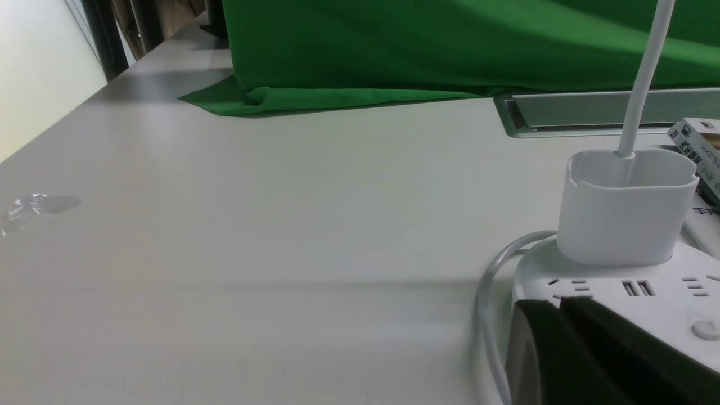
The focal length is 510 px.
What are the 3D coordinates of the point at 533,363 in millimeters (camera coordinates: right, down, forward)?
(33, 30, 99)

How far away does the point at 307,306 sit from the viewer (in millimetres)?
345

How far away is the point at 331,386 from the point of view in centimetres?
29.1

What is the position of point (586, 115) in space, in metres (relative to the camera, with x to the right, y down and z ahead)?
(0.233, -0.098, 0.531)

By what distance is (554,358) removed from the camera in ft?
0.30

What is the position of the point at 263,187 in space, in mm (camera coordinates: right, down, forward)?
(-93, -20, 480)

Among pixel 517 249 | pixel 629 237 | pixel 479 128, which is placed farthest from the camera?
pixel 479 128

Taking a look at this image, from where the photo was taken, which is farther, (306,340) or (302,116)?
(302,116)

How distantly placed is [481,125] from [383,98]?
0.418ft

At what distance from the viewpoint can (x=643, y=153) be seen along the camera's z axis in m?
0.30

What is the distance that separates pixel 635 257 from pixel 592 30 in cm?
33.5

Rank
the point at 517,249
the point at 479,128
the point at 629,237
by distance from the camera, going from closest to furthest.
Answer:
the point at 629,237
the point at 517,249
the point at 479,128

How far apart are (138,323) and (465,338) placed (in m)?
0.22

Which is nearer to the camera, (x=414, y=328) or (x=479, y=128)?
(x=414, y=328)

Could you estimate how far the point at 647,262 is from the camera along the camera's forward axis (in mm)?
296

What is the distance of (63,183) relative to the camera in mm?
525

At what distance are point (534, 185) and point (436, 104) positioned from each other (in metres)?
0.19

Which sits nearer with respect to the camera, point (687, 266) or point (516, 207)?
point (687, 266)

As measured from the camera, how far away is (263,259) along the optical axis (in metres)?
0.39

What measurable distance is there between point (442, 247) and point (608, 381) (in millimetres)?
297

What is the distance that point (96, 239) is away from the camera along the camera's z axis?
1.426 feet

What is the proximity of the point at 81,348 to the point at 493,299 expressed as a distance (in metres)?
0.27

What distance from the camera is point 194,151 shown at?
556mm
